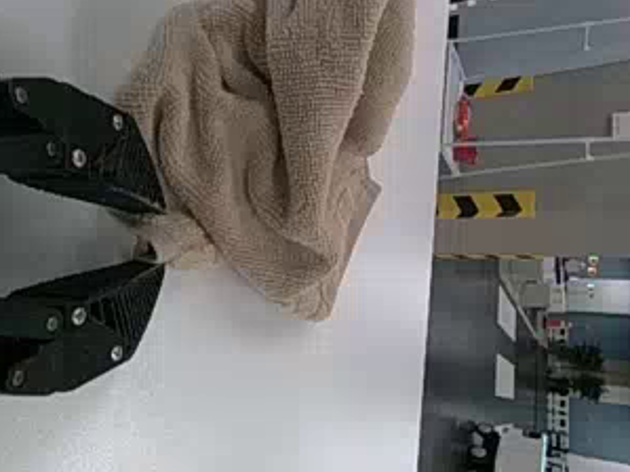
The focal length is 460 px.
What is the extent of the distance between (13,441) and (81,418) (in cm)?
2.7

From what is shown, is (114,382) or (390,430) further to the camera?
(390,430)

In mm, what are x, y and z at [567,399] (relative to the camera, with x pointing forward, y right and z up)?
(12959, 7201, -4650)

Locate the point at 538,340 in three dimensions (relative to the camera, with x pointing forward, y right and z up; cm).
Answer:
(1203.0, 589.2, -275.0)

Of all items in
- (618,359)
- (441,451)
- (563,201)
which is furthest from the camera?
(618,359)

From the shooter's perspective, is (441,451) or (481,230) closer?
(481,230)

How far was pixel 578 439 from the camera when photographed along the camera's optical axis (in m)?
12.660

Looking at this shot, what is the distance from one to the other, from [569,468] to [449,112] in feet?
46.556

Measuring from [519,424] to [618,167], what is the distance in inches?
301.31

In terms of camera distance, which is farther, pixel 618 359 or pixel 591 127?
pixel 618 359

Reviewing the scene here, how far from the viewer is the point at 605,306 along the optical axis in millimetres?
12792

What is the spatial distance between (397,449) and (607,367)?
585.72 inches

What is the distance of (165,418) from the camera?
235 millimetres

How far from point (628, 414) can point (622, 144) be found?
13571 mm

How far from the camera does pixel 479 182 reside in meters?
2.158

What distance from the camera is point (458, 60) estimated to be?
2.204 meters

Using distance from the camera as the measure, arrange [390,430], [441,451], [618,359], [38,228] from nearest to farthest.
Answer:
[38,228]
[390,430]
[441,451]
[618,359]

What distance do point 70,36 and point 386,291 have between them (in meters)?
0.352

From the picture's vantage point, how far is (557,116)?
2105mm

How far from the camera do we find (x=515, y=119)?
2.209 metres

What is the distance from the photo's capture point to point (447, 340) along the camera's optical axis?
12.963ft

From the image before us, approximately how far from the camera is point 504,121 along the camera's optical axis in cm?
222.9

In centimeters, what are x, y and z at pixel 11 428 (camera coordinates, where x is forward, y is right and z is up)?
(18.0, -12.1, -7.7)
